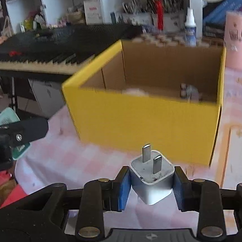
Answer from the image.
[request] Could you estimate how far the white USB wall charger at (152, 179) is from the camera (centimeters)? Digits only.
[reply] 12.1
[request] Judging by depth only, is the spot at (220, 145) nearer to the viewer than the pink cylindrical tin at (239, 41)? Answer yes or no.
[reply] Yes
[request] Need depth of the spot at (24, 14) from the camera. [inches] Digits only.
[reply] 47.4
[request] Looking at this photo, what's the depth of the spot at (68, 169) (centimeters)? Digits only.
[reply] 33.9
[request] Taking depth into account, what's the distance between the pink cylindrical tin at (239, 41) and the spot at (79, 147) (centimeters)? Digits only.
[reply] 47.8
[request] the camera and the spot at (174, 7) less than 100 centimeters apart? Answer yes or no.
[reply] Yes
